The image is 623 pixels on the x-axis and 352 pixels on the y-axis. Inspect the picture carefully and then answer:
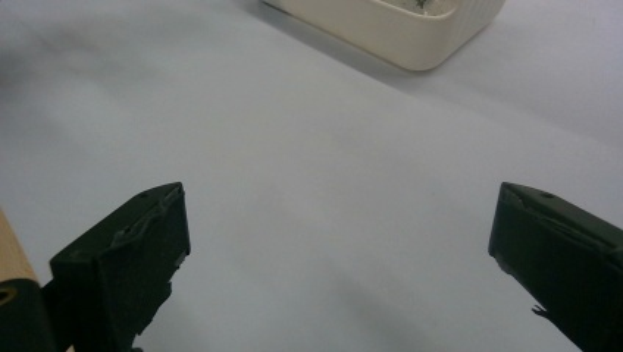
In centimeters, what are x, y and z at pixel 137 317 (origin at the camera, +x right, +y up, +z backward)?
(-3.6, -3.0, -6.6)

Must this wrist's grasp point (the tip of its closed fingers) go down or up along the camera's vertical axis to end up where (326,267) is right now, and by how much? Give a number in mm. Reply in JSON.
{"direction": "down", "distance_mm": 42}

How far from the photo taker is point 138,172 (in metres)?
0.211

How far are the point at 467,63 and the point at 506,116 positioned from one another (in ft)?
0.199

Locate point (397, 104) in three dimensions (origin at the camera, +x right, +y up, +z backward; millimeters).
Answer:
(63, 51, -232)

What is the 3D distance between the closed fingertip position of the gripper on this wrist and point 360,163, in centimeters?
9.5

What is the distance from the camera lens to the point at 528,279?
0.255 ft

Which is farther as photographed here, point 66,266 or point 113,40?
point 113,40

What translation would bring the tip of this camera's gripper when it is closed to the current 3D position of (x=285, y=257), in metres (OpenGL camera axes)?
(-0.022, -0.037, -0.059)

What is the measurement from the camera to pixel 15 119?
0.247 meters

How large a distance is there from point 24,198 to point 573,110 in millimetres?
370

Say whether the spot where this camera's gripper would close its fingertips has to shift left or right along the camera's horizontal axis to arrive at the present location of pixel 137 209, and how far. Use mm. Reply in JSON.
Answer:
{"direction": "left", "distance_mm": 49}

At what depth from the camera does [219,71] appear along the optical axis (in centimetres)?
26.9

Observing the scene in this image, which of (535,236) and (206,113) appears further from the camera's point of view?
(206,113)

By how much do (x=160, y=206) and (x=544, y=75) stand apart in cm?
28.1

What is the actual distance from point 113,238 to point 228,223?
0.124 metres

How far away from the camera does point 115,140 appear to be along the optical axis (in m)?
0.229

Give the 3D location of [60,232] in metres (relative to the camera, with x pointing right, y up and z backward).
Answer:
(-0.148, -0.034, -0.188)

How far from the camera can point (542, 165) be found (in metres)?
0.194

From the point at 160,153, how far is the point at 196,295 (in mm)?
106

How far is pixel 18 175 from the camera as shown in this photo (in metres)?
0.215

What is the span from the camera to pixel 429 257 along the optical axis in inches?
6.53

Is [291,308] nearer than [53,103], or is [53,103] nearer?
[291,308]

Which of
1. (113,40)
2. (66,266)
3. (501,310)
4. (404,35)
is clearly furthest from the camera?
(113,40)

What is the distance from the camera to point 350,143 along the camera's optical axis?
21.4 centimetres

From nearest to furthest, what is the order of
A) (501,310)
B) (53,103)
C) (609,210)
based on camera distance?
(501,310) → (609,210) → (53,103)

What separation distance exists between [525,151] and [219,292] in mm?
200
